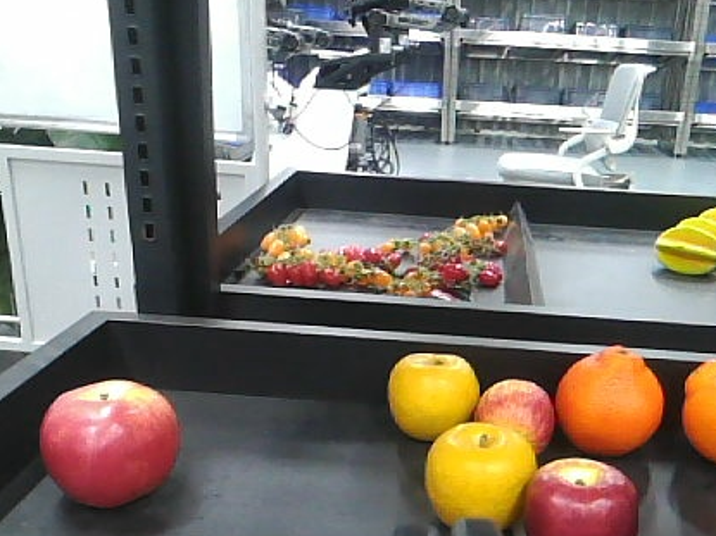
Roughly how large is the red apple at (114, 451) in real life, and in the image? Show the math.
Actual size ≈ 8.9 cm
Edge pixels: (92, 385), (131, 501)
Size in the image = √((131 - 92)² + (501 - 385)²) = 122 px
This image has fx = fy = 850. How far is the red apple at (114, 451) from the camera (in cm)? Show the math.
Distance = focal length × actual size / size in the image = 850 × 8.9 / 122 = 62.0 cm
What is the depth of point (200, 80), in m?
0.791
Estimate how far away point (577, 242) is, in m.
1.466
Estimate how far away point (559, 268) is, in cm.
131.0
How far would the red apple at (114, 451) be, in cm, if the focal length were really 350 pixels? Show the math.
Distance = focal length × actual size / size in the image = 350 × 8.9 / 122 = 25.5 cm
